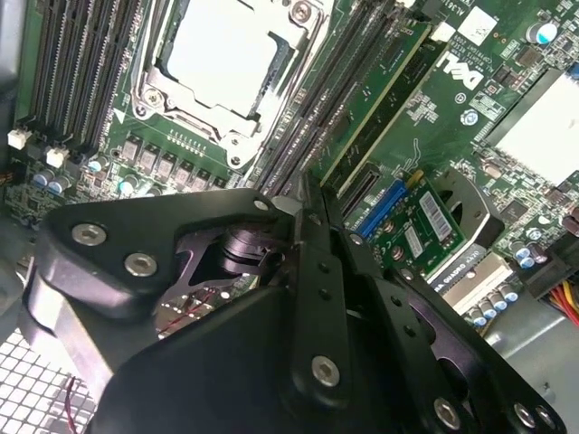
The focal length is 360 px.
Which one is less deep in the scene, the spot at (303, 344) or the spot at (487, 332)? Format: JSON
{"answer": "spot at (303, 344)"}

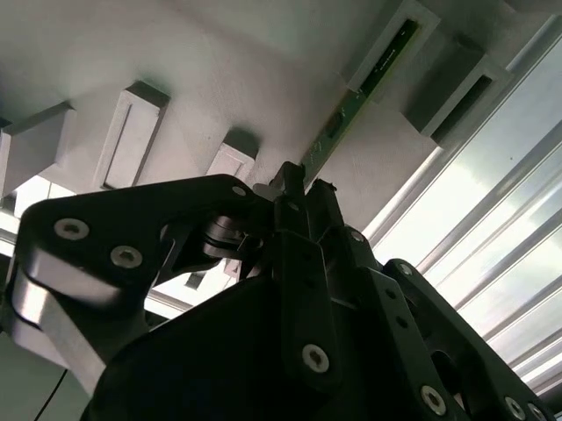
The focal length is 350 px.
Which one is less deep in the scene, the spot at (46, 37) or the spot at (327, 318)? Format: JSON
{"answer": "spot at (327, 318)"}

